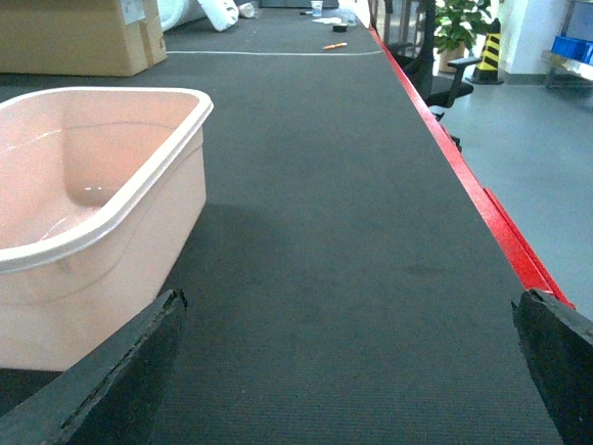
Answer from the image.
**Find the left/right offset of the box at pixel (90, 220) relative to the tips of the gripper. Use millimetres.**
145 millimetres to the left.

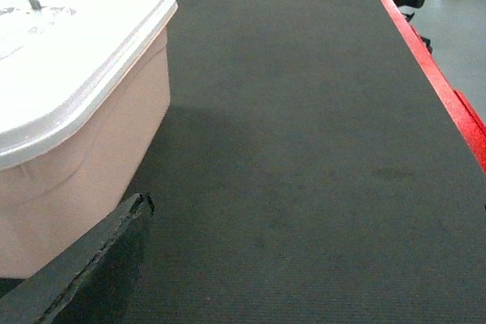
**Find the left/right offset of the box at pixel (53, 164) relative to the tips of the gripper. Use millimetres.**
153 millimetres to the left.

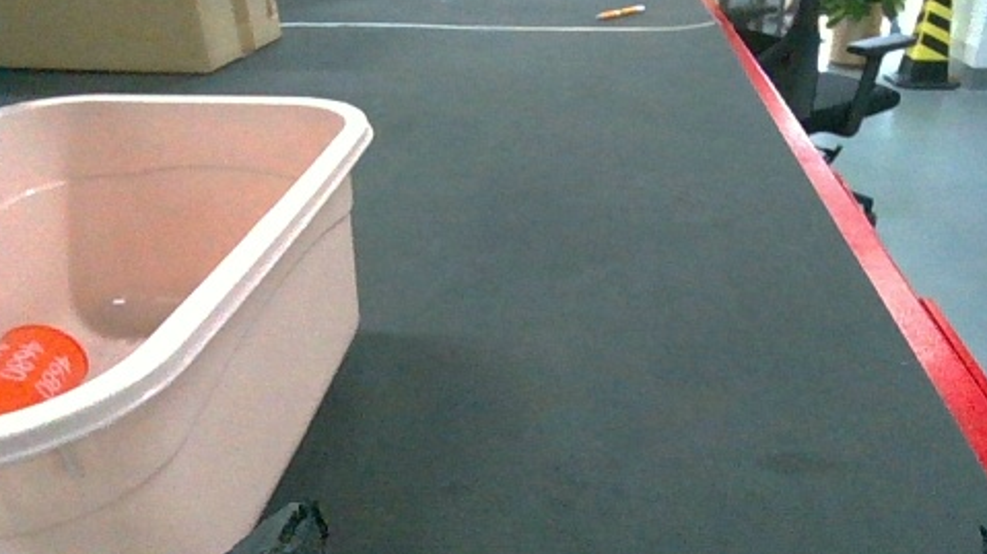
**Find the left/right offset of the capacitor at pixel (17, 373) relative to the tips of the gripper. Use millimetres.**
300 millimetres to the left.

